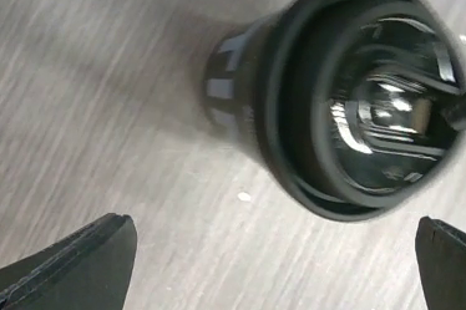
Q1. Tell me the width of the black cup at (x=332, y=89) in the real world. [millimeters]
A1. 77 millimeters

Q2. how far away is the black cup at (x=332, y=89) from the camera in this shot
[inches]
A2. 5.9 inches

